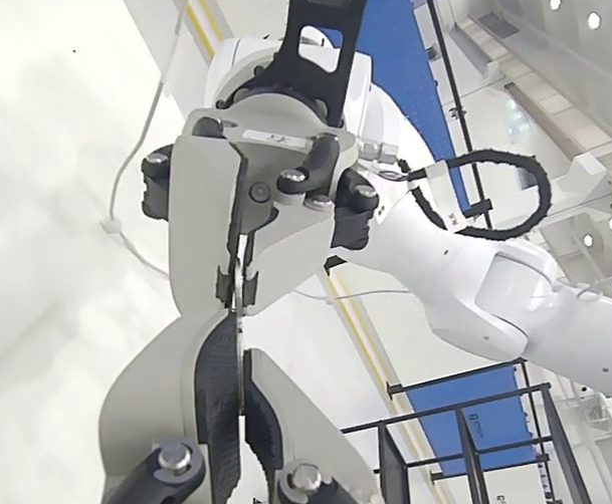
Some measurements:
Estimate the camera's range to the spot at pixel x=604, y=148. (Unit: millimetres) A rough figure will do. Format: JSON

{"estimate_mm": 6179}

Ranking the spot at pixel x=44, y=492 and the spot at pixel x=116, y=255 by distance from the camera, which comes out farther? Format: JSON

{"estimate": "spot at pixel x=116, y=255"}

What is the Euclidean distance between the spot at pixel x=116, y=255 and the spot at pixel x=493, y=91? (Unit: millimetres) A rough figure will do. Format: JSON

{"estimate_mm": 7531}

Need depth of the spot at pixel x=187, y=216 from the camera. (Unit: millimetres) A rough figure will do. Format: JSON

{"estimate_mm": 161}

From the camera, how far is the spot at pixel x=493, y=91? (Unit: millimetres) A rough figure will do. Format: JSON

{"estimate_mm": 7131}

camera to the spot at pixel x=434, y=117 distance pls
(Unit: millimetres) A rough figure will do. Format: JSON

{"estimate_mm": 3087}

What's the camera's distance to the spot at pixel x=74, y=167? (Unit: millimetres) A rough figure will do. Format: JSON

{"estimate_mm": 364}

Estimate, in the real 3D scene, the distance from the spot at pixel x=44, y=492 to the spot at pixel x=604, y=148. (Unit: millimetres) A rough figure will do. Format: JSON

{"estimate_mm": 7065}

